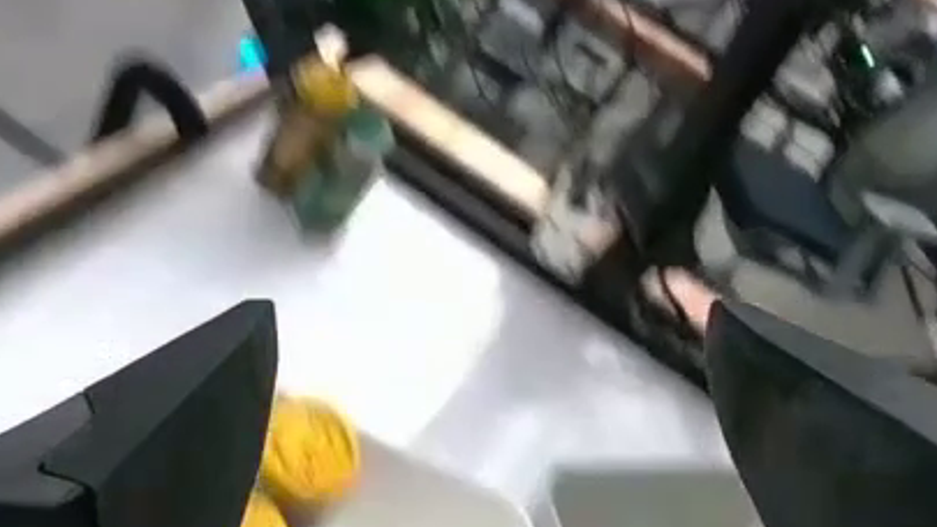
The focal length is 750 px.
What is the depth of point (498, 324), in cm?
64.5
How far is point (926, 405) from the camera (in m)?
0.073
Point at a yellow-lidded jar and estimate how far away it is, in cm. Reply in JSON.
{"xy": [311, 456], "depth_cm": 32.9}
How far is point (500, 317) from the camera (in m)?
0.655
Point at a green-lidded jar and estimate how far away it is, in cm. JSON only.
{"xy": [336, 186], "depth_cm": 57.8}
